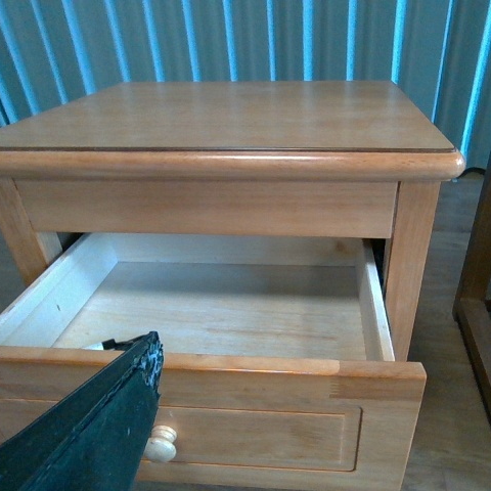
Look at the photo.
Work out how far left or right the brass knob is from the claw. In inches, please. Answer in a sentence.
Answer:
Taken left-right from the claw, the brass knob is located 3.8 in left.
